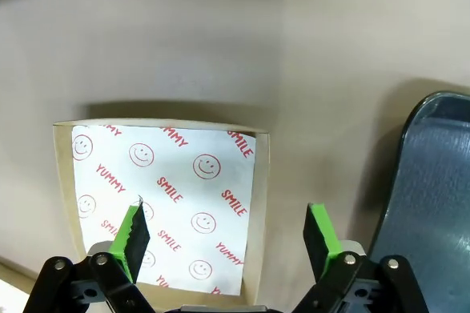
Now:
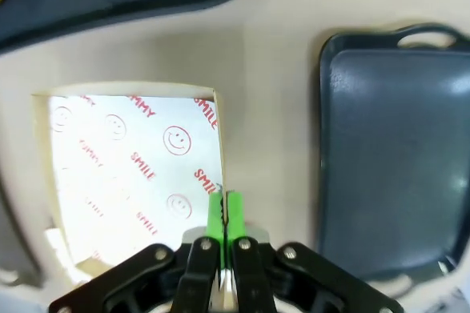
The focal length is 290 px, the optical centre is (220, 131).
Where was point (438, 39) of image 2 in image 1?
out of view
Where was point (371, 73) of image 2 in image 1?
[455, 156]
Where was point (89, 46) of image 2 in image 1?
[32, 40]
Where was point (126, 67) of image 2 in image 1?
[77, 82]
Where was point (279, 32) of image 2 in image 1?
[340, 68]
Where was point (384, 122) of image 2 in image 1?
[450, 225]
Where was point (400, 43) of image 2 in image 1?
out of view
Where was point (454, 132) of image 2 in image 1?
out of view
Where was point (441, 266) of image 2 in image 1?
out of view
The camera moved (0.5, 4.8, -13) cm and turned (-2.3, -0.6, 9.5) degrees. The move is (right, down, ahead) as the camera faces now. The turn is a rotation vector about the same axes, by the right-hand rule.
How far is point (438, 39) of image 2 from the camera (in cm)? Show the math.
Same point in image 1: out of view, so can't triangulate
Depth by eye ≈ 26.6 cm
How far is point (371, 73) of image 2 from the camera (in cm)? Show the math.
Same point in image 1: (455, 156)
Lens distortion: too large to triangulate
Depth by eye ≈ 29.0 cm
